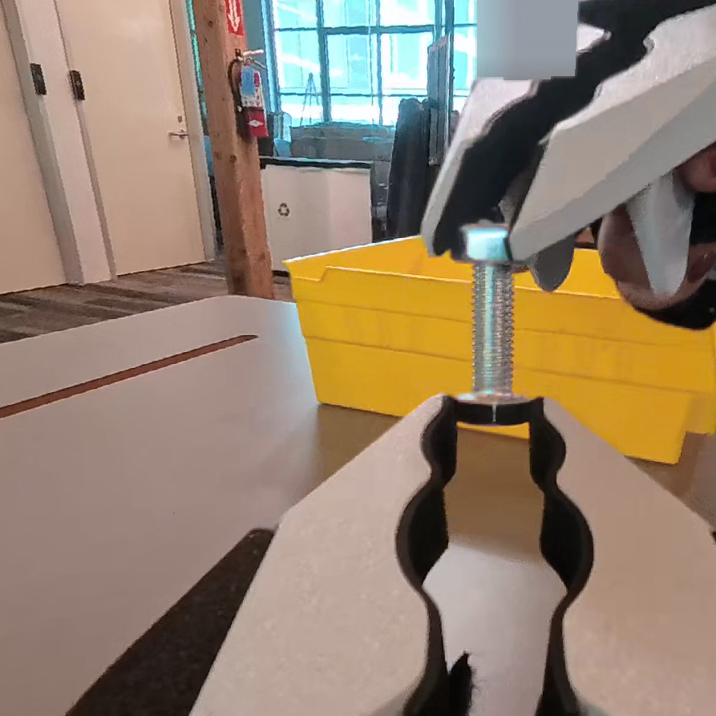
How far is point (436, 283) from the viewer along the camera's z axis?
16.18 inches

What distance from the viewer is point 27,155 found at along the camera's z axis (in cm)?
444.3

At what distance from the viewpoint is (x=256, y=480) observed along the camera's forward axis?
15.00 inches

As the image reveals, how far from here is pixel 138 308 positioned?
13.223 feet

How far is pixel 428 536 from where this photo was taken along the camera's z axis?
0.326 feet

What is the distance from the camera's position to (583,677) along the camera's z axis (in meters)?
0.064

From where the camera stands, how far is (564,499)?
3.71 inches
